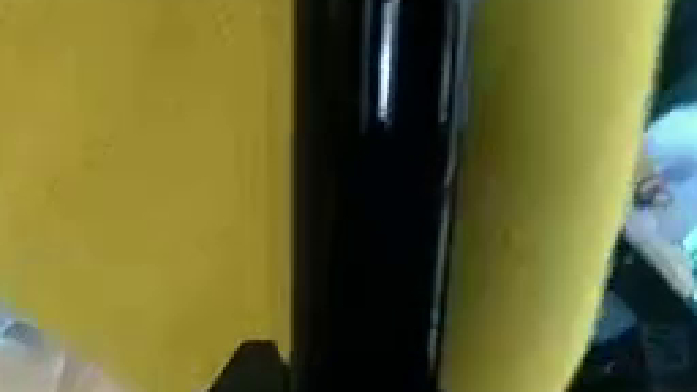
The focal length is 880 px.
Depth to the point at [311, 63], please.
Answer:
Approximately 3.2 in.
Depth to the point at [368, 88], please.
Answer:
Approximately 3.1 in.
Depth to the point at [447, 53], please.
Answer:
Approximately 3.2 in.
